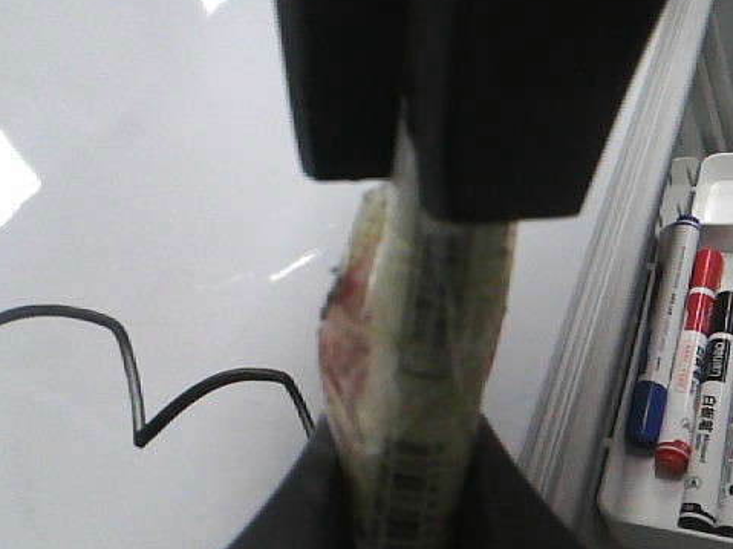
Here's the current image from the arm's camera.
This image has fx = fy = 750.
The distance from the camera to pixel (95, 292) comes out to 7.7 inches.
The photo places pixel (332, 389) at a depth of 3.9 inches.
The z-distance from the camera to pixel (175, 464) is 7.1 inches.
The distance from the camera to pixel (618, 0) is 2.5 inches.
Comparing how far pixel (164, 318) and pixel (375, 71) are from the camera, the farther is pixel (164, 318).
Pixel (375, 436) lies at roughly 3.6 inches from the camera.
